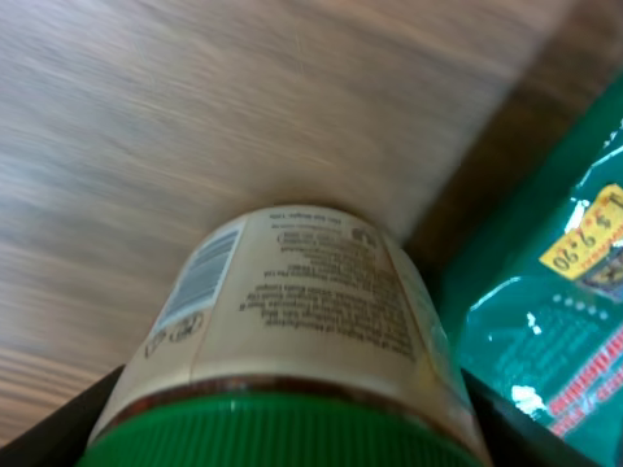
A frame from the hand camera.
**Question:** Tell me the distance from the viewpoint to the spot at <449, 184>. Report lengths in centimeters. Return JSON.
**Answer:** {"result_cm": 11.0}

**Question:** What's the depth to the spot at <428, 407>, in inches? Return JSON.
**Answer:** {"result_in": 2.5}

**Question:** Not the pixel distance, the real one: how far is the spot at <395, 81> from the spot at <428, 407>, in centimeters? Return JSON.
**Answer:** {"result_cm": 6.9}

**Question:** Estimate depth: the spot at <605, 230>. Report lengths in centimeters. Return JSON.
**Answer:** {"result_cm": 10.1}

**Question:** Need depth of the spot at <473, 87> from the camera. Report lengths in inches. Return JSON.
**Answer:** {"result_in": 3.9}

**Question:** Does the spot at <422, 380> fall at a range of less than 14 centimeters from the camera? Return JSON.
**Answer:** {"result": true}

